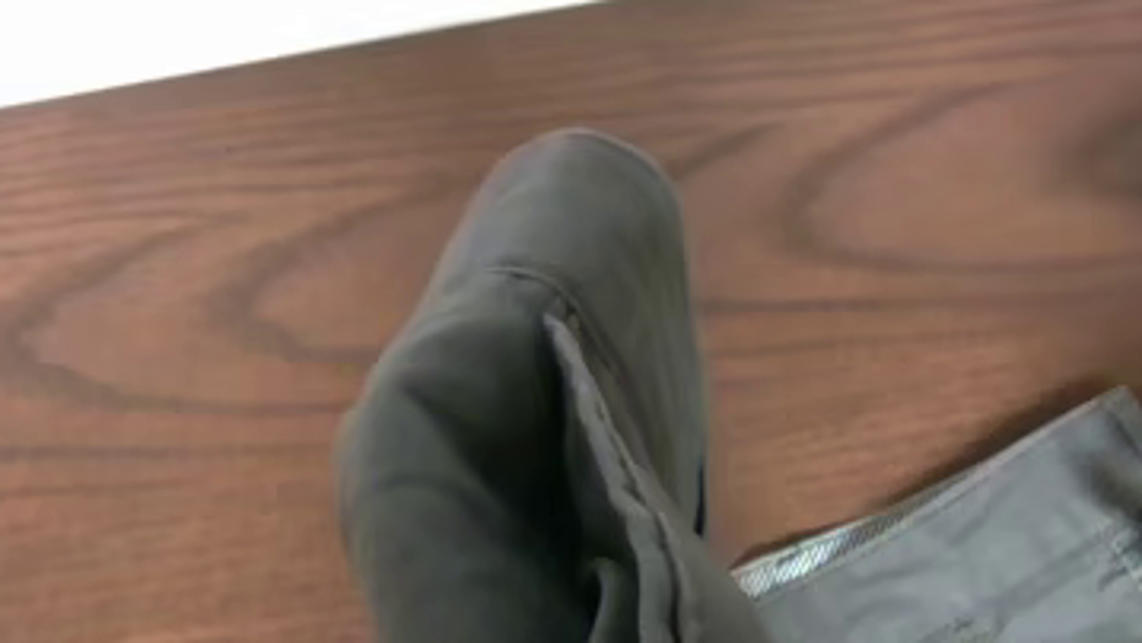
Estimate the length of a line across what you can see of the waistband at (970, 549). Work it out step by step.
True span ≈ 4.5 cm
Endpoints: (940, 485), (1000, 612)
Span in the image = √((1000 − 940)² + (612 − 485)²) = 140 px
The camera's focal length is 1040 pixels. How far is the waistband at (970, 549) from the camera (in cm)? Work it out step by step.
Distance = focal length × true span / span in the image = 1040 × 4.5 / 140 = 33.4 cm
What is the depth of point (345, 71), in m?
0.393
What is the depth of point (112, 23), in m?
0.362
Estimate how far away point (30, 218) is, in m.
0.382
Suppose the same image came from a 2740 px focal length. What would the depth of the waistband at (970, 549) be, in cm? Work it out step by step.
Distance = focal length × true span / span in the image = 2740 × 4.5 / 140 = 88.1 cm
